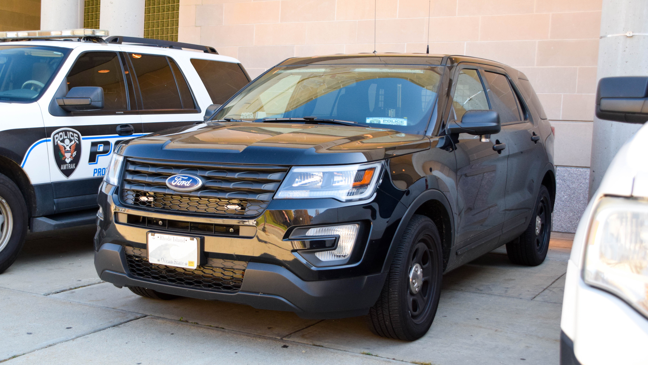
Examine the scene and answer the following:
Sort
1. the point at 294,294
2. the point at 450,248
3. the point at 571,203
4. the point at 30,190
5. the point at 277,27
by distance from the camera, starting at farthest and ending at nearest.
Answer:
1. the point at 277,27
2. the point at 571,203
3. the point at 30,190
4. the point at 450,248
5. the point at 294,294

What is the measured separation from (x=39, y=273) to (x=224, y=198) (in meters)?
2.60

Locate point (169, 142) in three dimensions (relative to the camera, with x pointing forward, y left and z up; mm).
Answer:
(3652, 882, 229)

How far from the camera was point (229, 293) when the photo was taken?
329 cm

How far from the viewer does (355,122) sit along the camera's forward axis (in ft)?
13.6

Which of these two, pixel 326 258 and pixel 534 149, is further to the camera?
pixel 534 149

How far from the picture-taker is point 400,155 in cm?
355

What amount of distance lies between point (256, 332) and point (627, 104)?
2.44 m

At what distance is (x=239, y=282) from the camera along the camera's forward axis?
330cm

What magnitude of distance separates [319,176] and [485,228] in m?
1.83

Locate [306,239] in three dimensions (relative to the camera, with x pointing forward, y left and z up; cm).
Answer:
(318, 9, -29)

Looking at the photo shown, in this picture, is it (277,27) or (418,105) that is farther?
(277,27)

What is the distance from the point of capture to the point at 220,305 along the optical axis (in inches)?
173

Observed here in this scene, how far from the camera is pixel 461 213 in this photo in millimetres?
4164

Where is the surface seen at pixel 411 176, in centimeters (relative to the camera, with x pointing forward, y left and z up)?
(357, -49, 4)

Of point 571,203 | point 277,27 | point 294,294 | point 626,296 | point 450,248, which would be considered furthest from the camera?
point 277,27

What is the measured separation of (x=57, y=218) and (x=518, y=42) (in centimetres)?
642

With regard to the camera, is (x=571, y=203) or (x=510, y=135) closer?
(x=510, y=135)

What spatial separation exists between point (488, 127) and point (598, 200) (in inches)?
89.0

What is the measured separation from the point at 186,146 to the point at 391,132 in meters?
1.25

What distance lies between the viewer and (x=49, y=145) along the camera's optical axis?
5.16 metres

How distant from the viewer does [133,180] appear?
11.9 feet

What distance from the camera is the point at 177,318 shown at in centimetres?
408
